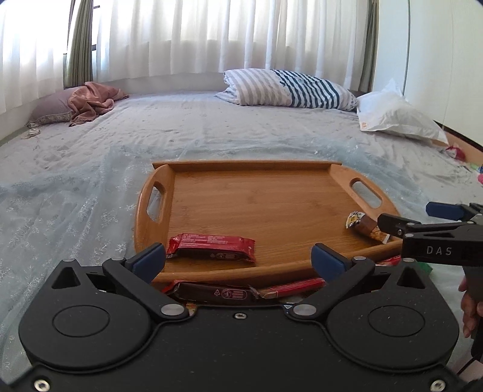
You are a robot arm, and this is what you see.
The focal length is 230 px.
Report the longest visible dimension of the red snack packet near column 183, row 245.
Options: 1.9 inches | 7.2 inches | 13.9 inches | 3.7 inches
3.7 inches
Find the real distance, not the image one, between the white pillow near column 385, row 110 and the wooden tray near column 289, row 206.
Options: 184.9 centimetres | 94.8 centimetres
94.8 centimetres
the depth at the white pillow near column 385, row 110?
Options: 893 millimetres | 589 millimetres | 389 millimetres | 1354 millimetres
893 millimetres
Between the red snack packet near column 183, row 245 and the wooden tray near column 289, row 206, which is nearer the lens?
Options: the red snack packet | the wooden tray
the red snack packet
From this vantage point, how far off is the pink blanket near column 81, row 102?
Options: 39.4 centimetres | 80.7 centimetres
80.7 centimetres
